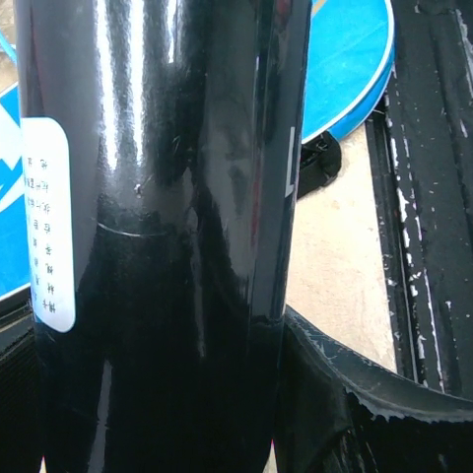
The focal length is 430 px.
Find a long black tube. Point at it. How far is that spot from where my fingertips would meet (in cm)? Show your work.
Where the fingertips would meet: at (174, 312), depth: about 14.8 cm
Long black tube: at (163, 79), depth: about 7.0 cm
Forward = object depth - fingertip depth = 7.0 - 14.8 = -7.8 cm
Right of the fingertips: about 0.2 cm
Down from the fingertips: about -5.2 cm
Total distance = sqrt(forward^2 + right^2 + down^2) = sqrt((-7.8)^2 + 0.2^2 + (-5.2)^2) = 9.4 cm
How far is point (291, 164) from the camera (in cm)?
8.5
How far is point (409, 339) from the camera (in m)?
0.259
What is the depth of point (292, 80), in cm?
8.0
